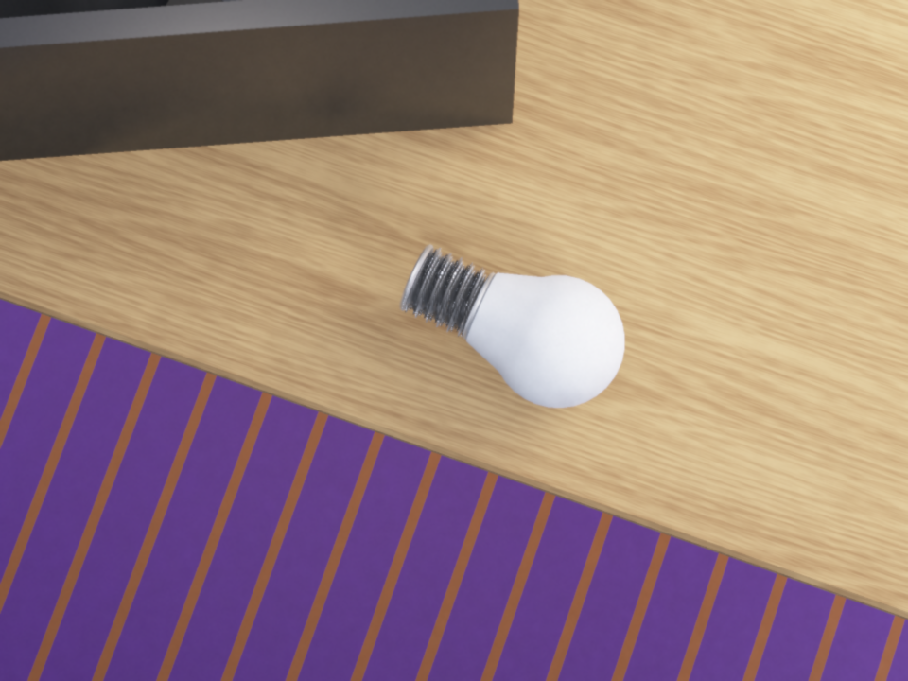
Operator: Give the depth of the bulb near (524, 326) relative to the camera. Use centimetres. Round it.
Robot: 47
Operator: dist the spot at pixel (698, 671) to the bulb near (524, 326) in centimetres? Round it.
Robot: 89
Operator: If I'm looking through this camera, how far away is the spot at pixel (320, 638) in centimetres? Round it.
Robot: 129
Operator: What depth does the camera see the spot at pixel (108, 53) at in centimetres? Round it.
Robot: 41
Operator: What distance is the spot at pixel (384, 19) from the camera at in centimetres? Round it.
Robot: 40
